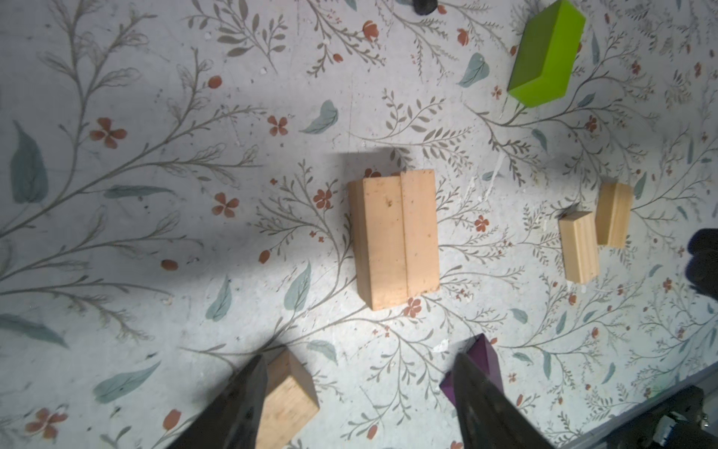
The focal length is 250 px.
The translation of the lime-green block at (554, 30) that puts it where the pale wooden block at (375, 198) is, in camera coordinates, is 13.8 cm left, 12.3 cm down and 4.1 cm back.
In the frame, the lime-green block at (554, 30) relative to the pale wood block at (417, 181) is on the right.
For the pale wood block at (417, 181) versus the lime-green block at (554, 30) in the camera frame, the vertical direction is down.
